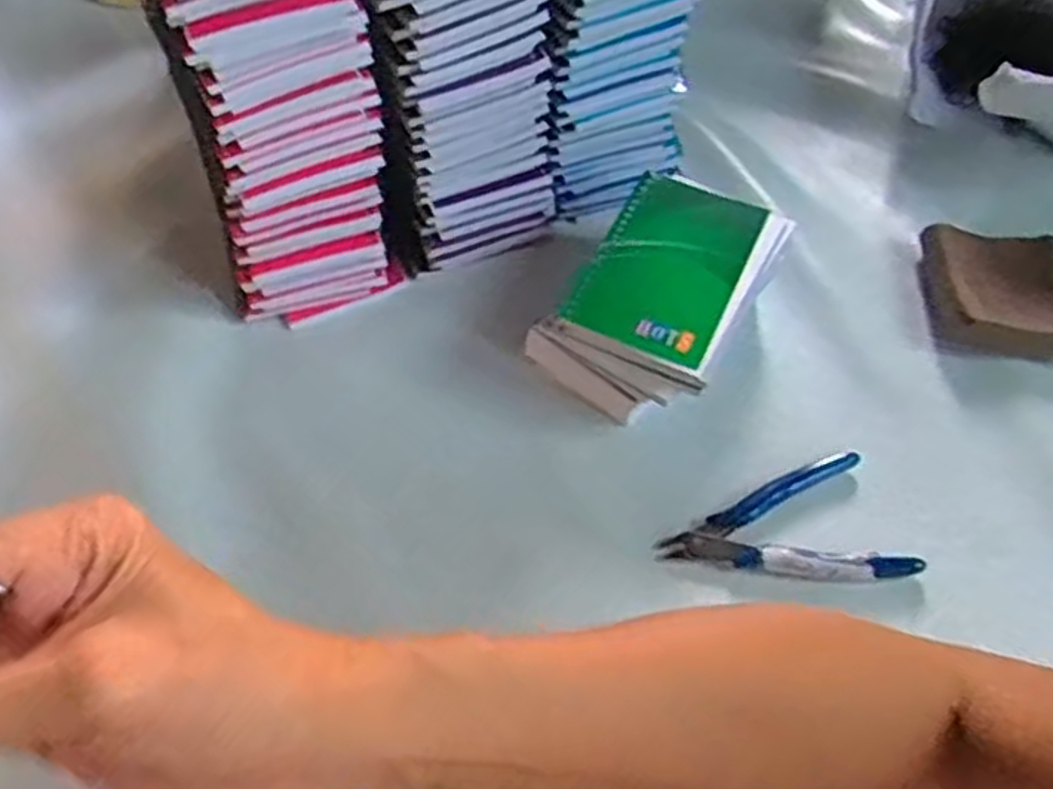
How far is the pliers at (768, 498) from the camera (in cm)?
50.1
